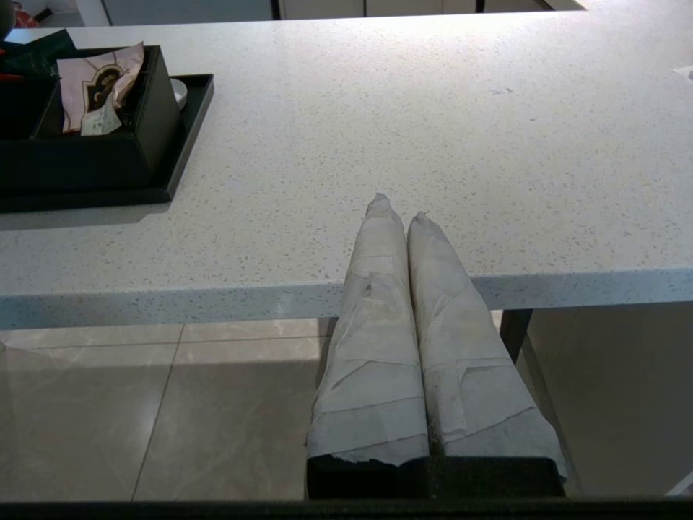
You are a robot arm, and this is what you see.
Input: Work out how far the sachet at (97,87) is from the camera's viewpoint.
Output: 39 centimetres
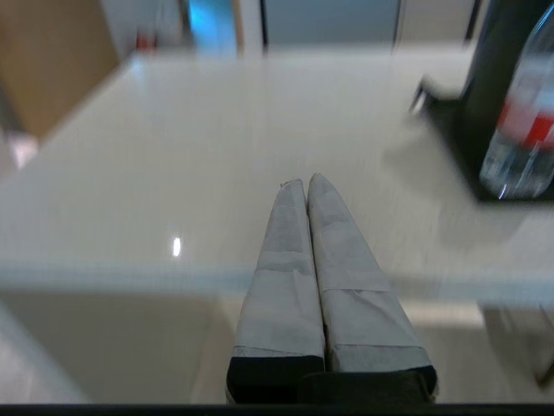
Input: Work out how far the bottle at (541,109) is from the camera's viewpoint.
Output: 32 centimetres
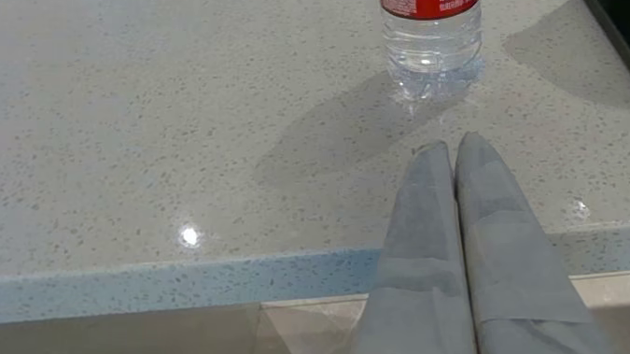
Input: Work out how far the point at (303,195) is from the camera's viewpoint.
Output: 34 centimetres
